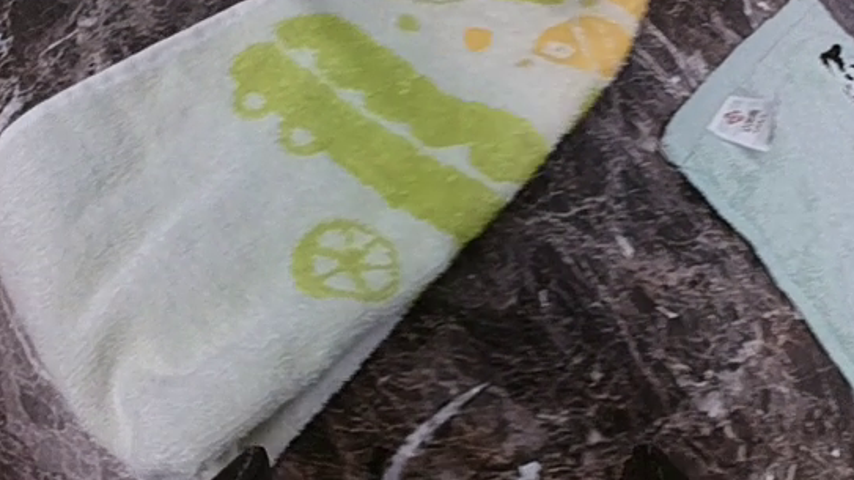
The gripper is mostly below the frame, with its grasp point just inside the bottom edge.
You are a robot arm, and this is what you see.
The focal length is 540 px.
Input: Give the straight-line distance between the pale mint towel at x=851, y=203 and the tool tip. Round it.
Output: Distance from the claw tips to the pale mint towel at x=851, y=203 is estimated at 0.26 m.
